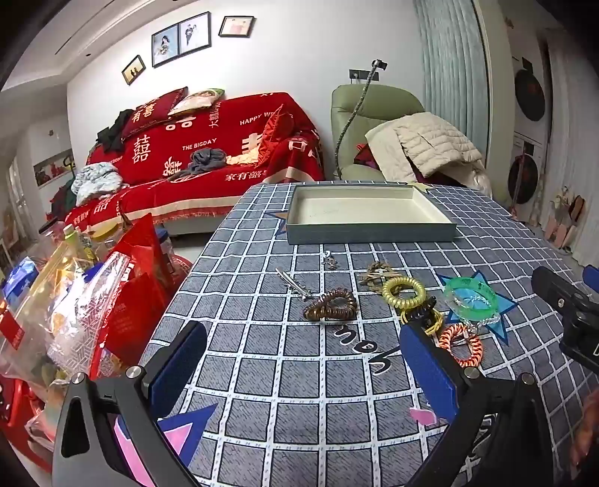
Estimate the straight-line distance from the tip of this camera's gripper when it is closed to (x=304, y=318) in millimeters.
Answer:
110

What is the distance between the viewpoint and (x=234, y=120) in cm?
148.3

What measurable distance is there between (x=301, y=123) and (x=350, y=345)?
1.717 metres

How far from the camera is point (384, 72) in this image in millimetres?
1405

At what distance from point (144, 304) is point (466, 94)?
1.849 meters

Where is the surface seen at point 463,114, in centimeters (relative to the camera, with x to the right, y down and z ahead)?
(106.0, -93.5, 102.7)

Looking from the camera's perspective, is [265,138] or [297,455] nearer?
[297,455]

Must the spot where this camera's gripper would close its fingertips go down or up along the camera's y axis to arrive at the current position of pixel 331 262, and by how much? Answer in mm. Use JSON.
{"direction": "up", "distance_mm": 27}

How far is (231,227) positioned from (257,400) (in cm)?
32.6

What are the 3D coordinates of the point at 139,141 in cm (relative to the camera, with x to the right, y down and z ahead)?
(-148.1, -104.0, 151.7)

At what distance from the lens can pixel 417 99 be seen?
1250 millimetres

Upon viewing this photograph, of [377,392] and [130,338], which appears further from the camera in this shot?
[130,338]

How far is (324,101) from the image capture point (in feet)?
5.199

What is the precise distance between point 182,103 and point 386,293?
79.51 inches

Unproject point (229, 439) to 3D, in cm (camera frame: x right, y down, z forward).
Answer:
(-5.6, 14.1, 12.9)

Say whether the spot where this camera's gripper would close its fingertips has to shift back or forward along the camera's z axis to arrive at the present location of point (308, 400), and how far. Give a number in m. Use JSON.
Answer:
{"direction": "forward", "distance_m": 0.030}

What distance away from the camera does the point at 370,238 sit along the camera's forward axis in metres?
0.348

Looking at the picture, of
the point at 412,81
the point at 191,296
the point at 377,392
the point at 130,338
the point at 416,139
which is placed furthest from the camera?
the point at 412,81

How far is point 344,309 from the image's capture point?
233 millimetres

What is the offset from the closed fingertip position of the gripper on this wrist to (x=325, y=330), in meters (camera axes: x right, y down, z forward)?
(0.023, 0.039, 0.091)

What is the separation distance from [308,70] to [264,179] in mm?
1243

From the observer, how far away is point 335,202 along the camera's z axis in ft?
1.614

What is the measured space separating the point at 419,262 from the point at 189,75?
234.1 cm

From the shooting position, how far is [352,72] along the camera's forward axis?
1443mm

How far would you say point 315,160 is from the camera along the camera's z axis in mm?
1042

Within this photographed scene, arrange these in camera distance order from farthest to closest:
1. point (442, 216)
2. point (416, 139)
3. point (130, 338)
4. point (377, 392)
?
point (416, 139), point (442, 216), point (130, 338), point (377, 392)

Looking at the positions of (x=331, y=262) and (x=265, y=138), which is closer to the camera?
(x=331, y=262)
